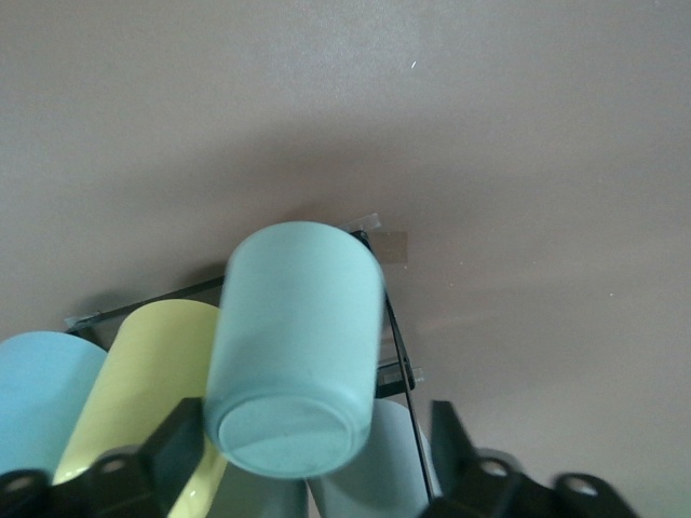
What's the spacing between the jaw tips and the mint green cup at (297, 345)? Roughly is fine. approx. 4cm
